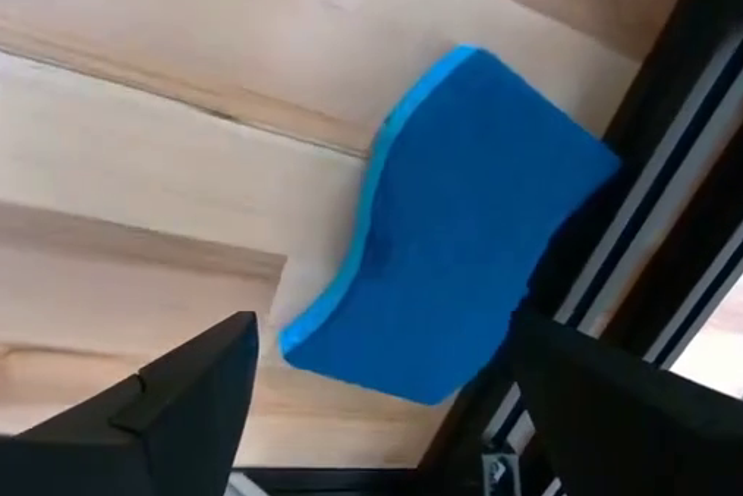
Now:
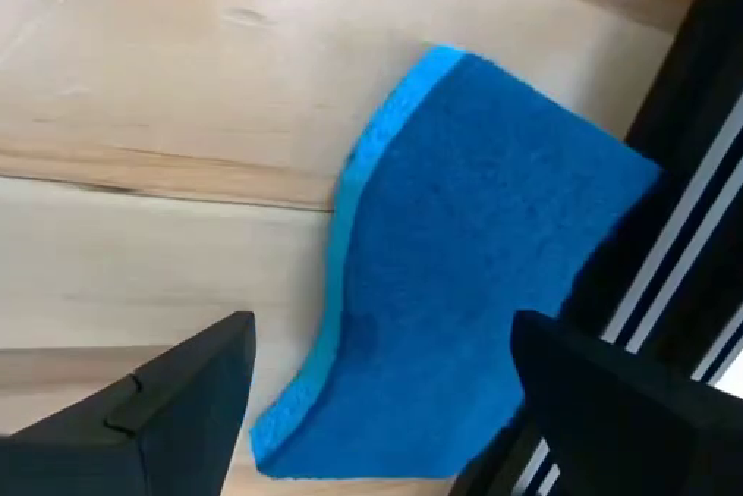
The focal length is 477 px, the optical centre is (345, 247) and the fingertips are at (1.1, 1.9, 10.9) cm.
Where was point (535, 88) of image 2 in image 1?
[534, 88]
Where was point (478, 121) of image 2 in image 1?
[486, 100]
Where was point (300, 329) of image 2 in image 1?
[332, 251]
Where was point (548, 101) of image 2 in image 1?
[541, 94]
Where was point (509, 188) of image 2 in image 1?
[504, 156]
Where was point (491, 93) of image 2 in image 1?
[499, 81]
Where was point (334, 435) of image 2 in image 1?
[348, 339]
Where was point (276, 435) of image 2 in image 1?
[302, 332]
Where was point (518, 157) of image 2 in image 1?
[511, 136]
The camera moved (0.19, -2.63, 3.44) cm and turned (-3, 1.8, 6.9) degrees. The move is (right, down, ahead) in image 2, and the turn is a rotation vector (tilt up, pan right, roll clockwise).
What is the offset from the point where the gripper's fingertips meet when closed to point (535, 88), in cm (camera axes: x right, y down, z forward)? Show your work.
Same point in image 1: (534, 88)
Lens distortion: small
Without the rotation = (534, 88) rotated by (3, -1.8, -6.9) degrees = (498, 41)
Parallax in y = 41 - 88 = -47 px
Pixels from centre = 41 - 247 = -206 px
Depth = (focal length * move down - pixels from centre * move ahead) / parallax = (477 * (-2.63) - (-206) * 3.44) / (-47) = (-1254.51 - (-708.64)) / (-47) = -545.87 / (-47) = 11.6 cm
Right of the camera = (x - centre x) * depth / focal length = (535 - 345) * 11.6 / 477 = 4.6 cm
Down from the camera = (y - centre y) * depth / focal length = (88 - 247) * 11.6 / 477 = -3.9 cm
Offset = (right, down, depth) - fingertips = (4.6, -3.9, 11.6) - (1.1, 1.9, 10.9) = (3.5, -5.8, 0.7) cm
Would closing now pinch that exact spot? no
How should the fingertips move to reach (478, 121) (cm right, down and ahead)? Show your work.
Same point in image 1: (486, 100)
Lens distortion: small
Without the rotation = (486, 100) rotated by (3, -1.8, -6.9) degrees = (452, 58)
Parallax in y = 58 - 121 = -63 px
Pixels from centre = 58 - 247 = -189 px
Depth = (focal length * move down - pixels from centre * move ahead) / parallax = (477 * (-2.63) - (-189) * 3.44) / (-63) = (-1254.51 - (-650.16)) / (-63) = -604.35 / (-63) = 9.6 cm
Right of the camera = (x - centre x) * depth / focal length = (478 - 345) * 9.6 / 477 = 2.7 cm
Down from the camera = (y - centre y) * depth / focal length = (121 - 247) * 9.6 / 477 = -2.5 cm
Offset = (right, down, depth) - fingertips = (2.7, -2.5, 9.6) - (1.1, 1.9, 10.9) = (1.6, -4.4, -1.3) cm
Would closing now pinch that exact spot? no
